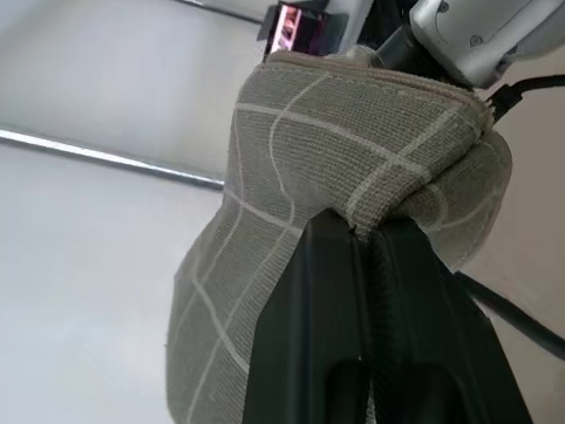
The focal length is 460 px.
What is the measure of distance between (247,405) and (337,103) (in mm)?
67

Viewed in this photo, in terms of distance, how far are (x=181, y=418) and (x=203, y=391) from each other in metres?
0.010

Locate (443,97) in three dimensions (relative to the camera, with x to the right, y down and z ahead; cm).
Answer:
(3.1, -2.2, 8.8)

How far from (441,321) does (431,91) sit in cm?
4.7

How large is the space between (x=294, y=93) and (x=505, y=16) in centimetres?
12.3

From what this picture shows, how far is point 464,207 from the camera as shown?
10.4cm

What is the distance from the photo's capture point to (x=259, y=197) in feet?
0.416

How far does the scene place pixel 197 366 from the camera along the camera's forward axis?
0.127 meters

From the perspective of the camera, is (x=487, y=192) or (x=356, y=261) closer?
(x=356, y=261)

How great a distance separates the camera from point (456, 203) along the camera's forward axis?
0.328 feet

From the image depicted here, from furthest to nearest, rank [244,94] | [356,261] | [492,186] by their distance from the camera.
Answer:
[244,94]
[492,186]
[356,261]

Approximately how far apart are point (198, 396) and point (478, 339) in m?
0.080

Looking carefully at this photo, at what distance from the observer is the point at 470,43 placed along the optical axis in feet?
0.643

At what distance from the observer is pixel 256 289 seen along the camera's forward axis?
117mm

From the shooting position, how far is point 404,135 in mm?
89

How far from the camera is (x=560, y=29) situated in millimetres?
181

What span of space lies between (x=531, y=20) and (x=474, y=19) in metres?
0.022

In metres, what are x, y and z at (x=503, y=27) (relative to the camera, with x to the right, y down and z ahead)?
(0.092, -0.077, 0.187)

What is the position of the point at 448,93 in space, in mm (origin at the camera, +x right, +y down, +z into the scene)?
(32, -23, 88)

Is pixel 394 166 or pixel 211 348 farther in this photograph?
pixel 211 348

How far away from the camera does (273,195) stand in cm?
12.1

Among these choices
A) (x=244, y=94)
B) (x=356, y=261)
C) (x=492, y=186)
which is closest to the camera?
(x=356, y=261)

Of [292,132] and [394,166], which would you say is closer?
[394,166]
